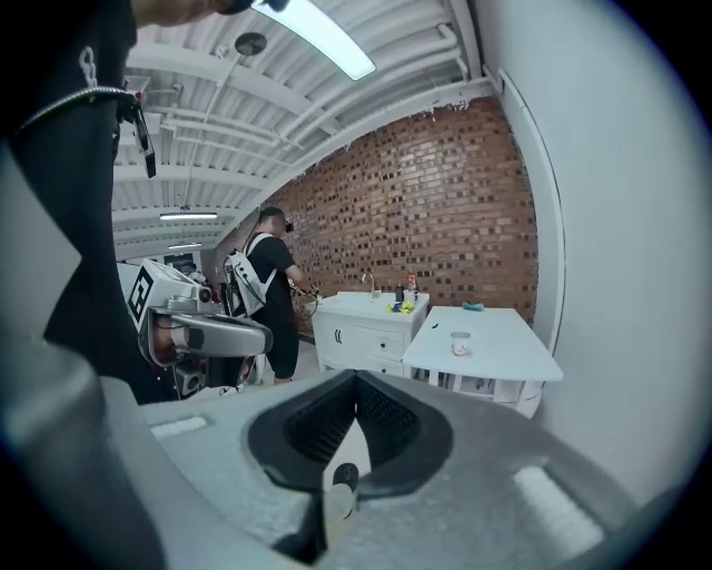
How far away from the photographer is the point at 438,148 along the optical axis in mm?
1089

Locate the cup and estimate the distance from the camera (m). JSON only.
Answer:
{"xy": [460, 343], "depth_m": 0.555}

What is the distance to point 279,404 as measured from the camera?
62 mm

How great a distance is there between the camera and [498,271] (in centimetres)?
103.8

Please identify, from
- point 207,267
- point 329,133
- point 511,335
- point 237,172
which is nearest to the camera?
point 511,335

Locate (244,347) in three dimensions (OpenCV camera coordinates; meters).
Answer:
(-0.106, 0.058, 0.136)

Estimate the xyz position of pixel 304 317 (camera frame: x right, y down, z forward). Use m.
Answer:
(-0.769, 0.470, 2.382)

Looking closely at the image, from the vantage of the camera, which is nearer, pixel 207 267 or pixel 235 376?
pixel 235 376

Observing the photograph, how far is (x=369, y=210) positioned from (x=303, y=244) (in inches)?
41.16

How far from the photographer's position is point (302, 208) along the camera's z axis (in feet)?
6.73

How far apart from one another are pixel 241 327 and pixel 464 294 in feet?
4.75

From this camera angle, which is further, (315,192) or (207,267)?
(207,267)

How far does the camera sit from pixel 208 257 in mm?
4181

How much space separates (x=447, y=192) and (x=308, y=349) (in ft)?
7.88

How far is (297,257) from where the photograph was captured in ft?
7.37

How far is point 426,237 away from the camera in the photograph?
131.0cm

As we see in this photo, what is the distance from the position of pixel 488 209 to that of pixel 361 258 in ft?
3.95

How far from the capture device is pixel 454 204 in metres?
1.14
